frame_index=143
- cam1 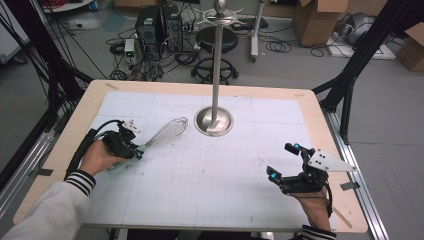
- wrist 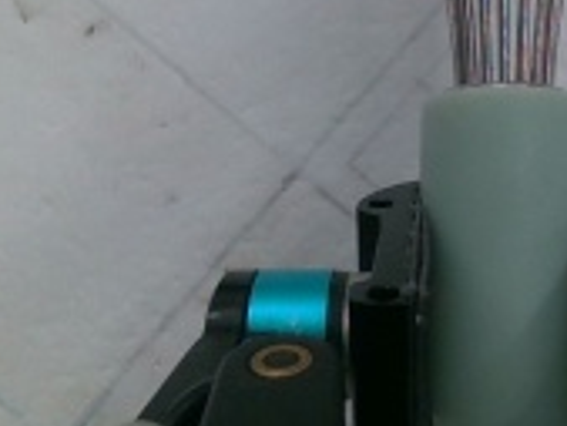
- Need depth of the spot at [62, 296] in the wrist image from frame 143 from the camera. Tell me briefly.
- 5.5 in from the camera.
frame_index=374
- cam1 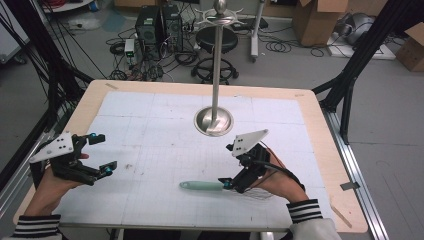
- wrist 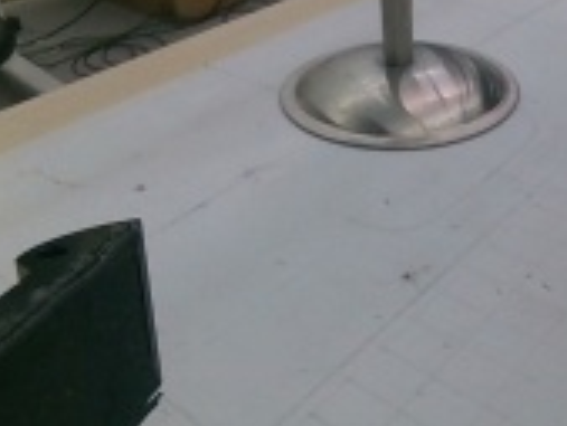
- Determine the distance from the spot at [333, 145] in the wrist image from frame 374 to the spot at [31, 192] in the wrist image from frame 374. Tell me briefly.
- 6.2 in or so.
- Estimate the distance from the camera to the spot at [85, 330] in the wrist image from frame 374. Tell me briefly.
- Maybe 3.1 in.
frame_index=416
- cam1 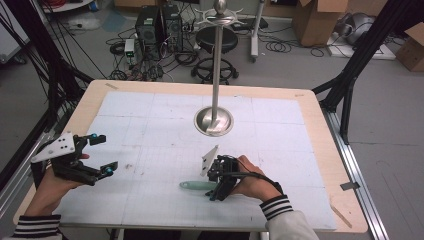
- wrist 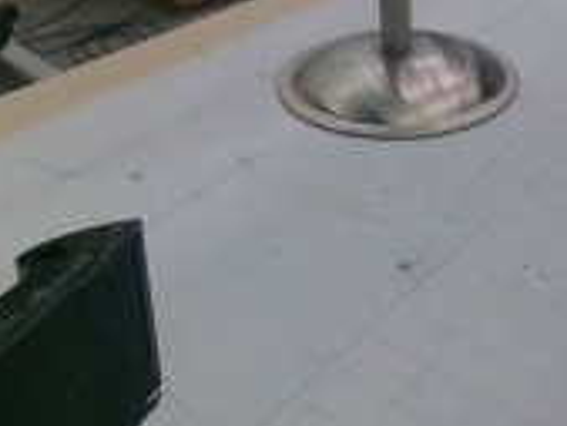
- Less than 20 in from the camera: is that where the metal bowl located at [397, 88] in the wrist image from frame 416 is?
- Yes.
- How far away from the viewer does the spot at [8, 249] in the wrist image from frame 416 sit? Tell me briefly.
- 14.0 in or so.
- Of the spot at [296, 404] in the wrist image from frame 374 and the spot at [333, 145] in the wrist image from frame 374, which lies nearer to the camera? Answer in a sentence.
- The spot at [296, 404] in the wrist image from frame 374 sits closer.
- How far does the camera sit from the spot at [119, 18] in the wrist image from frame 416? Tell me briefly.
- 87.5 in, roughly.
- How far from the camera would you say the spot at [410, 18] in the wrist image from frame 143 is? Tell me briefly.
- Close to 5.2 in.
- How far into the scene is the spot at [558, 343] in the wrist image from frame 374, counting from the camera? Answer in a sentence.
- It's roughly 10.6 in from the lens.
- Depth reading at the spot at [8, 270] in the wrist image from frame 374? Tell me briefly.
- Depth: 13.9 in.
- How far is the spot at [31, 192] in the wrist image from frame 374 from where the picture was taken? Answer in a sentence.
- The camera is 15.9 in from the spot at [31, 192] in the wrist image from frame 374.
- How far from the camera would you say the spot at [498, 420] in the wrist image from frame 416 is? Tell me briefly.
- About 9.5 in from the camera.
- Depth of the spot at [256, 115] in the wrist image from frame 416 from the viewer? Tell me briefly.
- Looks like 17.2 in.
